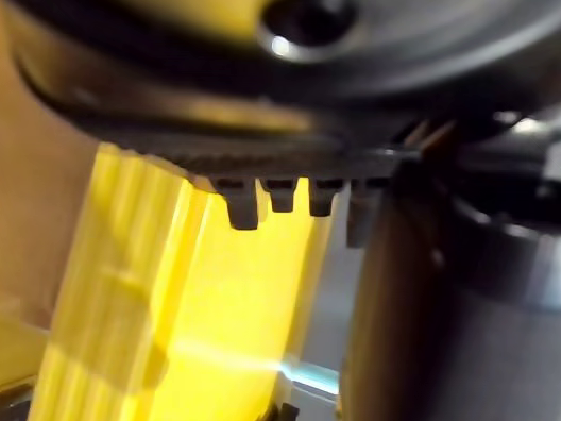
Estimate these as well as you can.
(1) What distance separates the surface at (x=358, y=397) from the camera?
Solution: Looking through the camera, the surface at (x=358, y=397) is about 59 millimeters away.
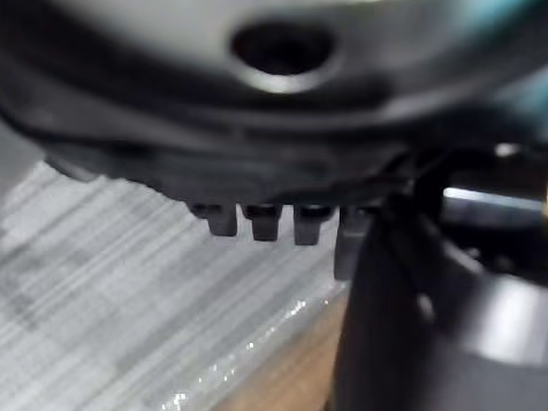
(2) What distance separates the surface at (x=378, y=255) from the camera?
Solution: Looking through the camera, the surface at (x=378, y=255) is about 55 millimeters away.
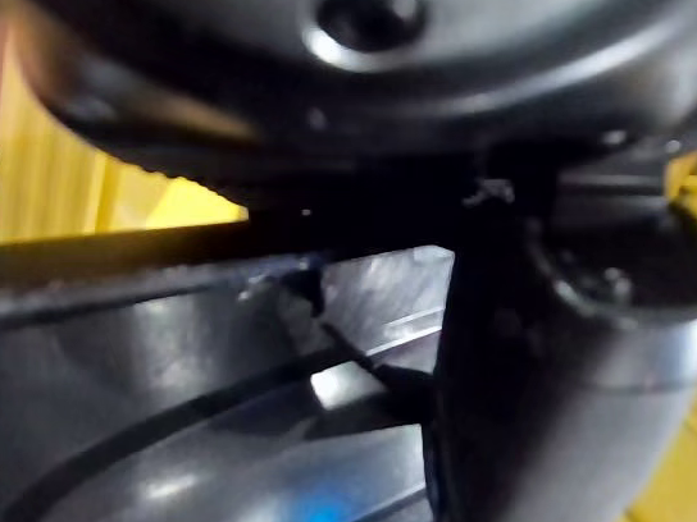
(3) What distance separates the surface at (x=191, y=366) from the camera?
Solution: Looking through the camera, the surface at (x=191, y=366) is about 77 millimeters away.
